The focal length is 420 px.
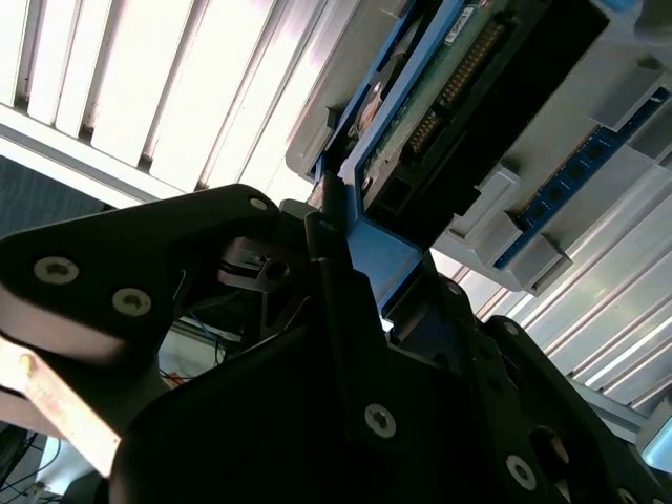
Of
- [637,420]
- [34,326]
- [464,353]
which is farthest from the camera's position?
[637,420]

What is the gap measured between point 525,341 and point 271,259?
7.2 cm

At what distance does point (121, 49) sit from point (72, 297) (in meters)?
0.232

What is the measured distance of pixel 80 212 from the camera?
48.72 inches

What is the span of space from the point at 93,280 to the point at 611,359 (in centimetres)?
42.1

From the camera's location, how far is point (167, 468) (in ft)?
0.169

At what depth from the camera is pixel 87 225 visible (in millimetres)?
78

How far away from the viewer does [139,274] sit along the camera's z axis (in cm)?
7.3

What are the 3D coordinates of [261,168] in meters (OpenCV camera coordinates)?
(-0.049, -0.054, 0.278)

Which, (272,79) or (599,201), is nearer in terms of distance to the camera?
(272,79)

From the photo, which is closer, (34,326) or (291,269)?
(34,326)

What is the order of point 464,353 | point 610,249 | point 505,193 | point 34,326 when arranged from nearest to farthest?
point 34,326, point 464,353, point 505,193, point 610,249

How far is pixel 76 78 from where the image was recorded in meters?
0.250

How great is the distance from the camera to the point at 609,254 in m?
0.307

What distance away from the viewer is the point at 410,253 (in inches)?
4.93

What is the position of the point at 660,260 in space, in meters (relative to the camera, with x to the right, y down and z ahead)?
(0.246, 0.008, 0.310)

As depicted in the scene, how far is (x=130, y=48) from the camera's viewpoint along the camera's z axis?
9.47 inches

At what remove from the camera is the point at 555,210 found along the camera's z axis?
0.253m

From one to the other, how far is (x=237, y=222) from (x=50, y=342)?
0.152 feet

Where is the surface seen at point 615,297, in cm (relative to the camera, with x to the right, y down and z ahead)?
(22.4, 3.8, 32.8)

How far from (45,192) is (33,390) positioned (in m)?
1.408

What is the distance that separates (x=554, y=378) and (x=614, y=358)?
0.331 meters
